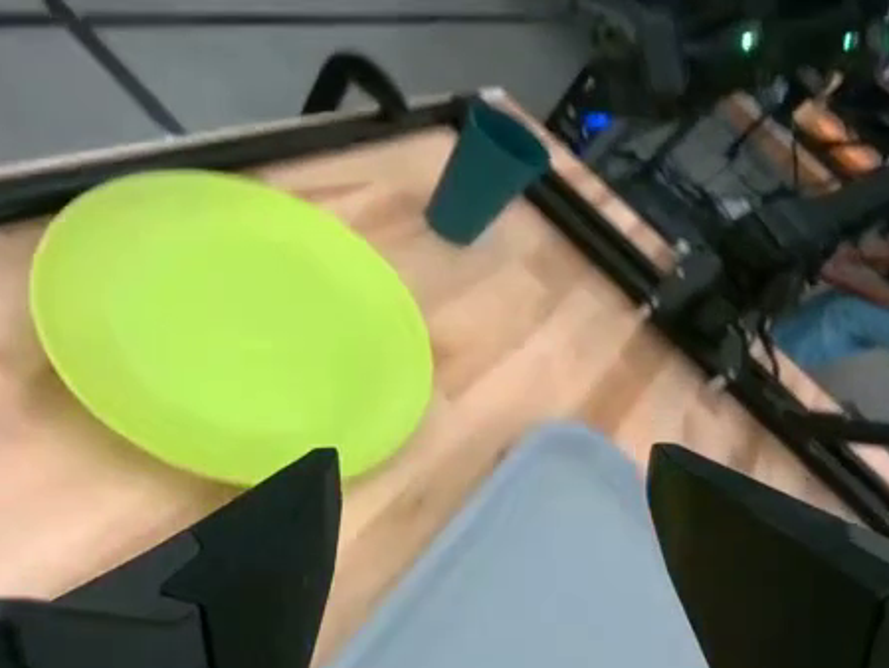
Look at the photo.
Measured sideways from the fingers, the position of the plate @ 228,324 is 5.6 inches to the left.
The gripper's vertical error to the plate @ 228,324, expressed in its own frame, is 2.4 inches down.
